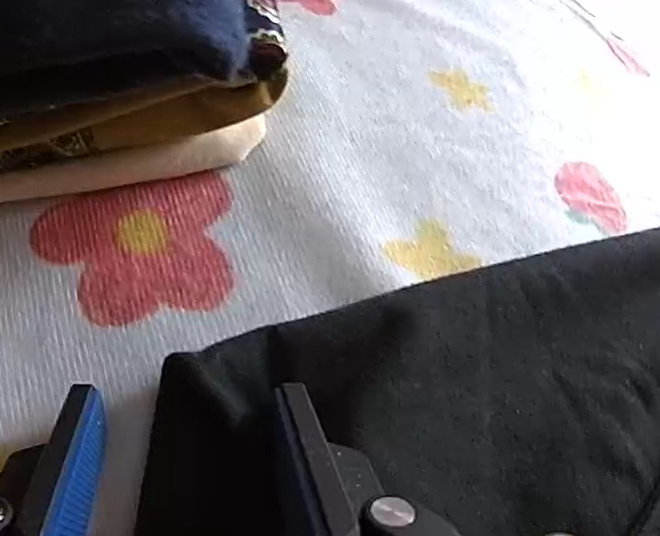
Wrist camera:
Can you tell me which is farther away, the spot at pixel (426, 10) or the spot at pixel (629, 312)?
the spot at pixel (426, 10)

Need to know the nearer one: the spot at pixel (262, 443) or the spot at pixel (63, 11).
the spot at pixel (63, 11)

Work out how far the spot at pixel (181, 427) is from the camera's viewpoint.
115 mm

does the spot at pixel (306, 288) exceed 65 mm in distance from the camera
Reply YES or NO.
YES

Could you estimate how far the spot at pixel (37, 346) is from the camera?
114 mm

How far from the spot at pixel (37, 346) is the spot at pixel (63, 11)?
72 mm

